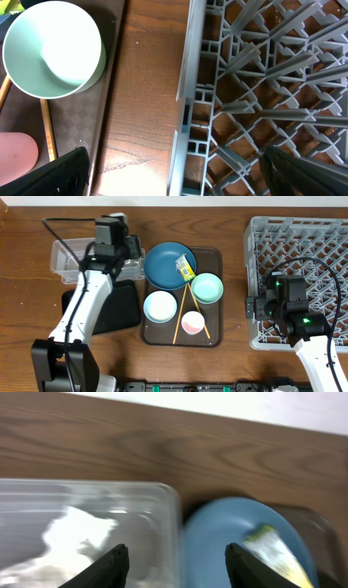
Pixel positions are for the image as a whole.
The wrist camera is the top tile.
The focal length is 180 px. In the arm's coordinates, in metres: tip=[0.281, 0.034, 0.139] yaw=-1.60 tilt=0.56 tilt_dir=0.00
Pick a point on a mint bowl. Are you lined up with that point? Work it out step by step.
Mint bowl: at (54, 49)
Spot straight below the gripper: (173, 147)
Offset right in the image ≈ -0.175 m
Offset up in the image ≈ 0.123 m
Image right, in the arm's axes = (cos(yaw), sin(yaw)) = (cos(-1.60), sin(-1.60)) = (-0.029, -1.000)
Image up, in the arm's axes = (-sin(yaw), cos(yaw)) = (1.000, -0.029)
Move = offset right × image right + offset up × image up = -0.175 × (-0.029, -1.000) + 0.123 × (1.000, -0.029) = (0.128, 0.171) m
Target = tip + move = (0.281, 0.034) + (0.128, 0.171) = (0.409, 0.205) m
Distance to move = √(0.128² + 0.171²) = 0.214 m
Lined up (within 0.02 m)? 0.214 ≥ 0.02, so no
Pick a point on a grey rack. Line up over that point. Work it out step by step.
Grey rack: at (261, 98)
Spot straight below the gripper: (173, 147)
Offset right in the image ≈ 0.120 m
Offset up in the image ≈ 0.054 m
Image right, in the arm's axes = (cos(yaw), sin(yaw)) = (cos(-1.60), sin(-1.60)) = (-0.029, -1.000)
Image up, in the arm's axes = (-sin(yaw), cos(yaw)) = (1.000, -0.029)
Move = offset right × image right + offset up × image up = 0.120 × (-0.029, -1.000) + 0.054 × (1.000, -0.029) = (0.051, -0.122) m
Target = tip + move = (0.281, 0.034) + (0.051, -0.122) = (0.332, -0.088) m
Distance to move = √(0.051² + (-0.122)²) = 0.132 m
Lined up to begin with (within 0.02 m)? 0.132 ≥ 0.02, so no
